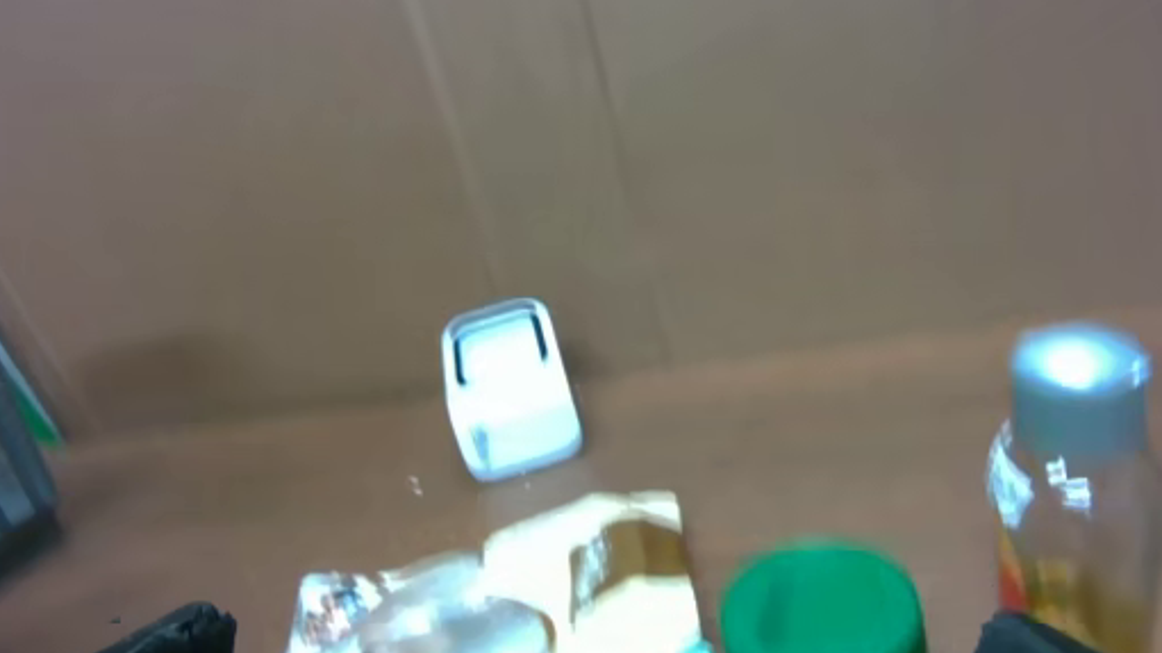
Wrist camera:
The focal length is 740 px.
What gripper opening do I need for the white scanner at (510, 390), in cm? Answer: 9.2 centimeters
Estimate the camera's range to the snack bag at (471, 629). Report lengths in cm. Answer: 35.7 centimeters
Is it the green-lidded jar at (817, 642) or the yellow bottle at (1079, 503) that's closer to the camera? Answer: the yellow bottle
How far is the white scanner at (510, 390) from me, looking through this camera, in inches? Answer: 21.4 inches
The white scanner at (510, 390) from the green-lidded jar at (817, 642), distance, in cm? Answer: 35.2 centimeters
